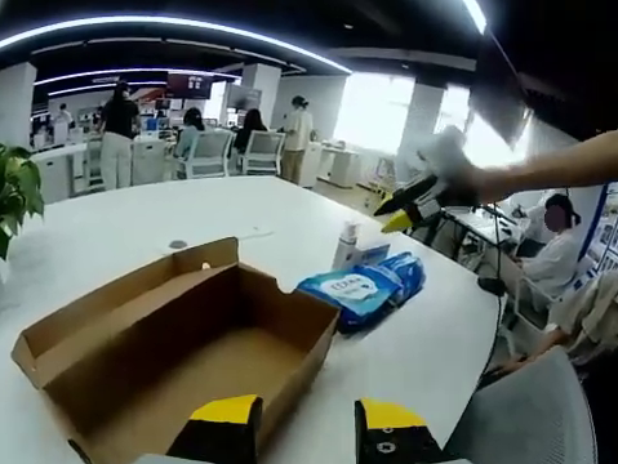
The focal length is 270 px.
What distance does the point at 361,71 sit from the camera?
4.458m

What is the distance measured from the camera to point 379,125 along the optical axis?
14.643 ft

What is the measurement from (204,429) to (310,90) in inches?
231.12

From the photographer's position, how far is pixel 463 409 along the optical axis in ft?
0.886

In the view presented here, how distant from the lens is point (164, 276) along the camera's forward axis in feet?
1.296

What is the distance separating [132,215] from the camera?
2.119ft

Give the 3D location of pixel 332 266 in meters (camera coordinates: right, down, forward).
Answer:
(0.050, 0.074, 0.582)

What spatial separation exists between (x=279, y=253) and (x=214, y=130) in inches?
89.93

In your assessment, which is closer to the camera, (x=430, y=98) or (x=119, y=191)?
(x=119, y=191)

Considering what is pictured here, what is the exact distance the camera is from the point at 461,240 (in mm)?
1861

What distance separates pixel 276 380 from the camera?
282 millimetres

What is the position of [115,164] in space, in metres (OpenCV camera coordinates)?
(-1.840, -0.733, 2.087)

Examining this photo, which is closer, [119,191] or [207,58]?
[119,191]

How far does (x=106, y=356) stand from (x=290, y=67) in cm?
616.8

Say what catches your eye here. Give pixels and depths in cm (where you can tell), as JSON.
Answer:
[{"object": "open brown shoe box", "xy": [181, 338], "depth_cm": 27.8}, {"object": "grey mesh chair", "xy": [529, 455]}]

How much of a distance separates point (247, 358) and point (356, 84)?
5311 millimetres

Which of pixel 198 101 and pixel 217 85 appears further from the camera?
pixel 217 85

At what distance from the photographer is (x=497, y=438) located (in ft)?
0.607
